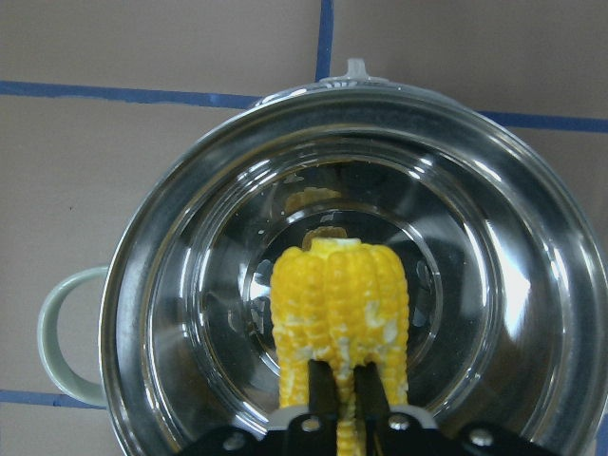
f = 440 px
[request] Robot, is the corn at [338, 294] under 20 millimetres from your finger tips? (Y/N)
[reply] N
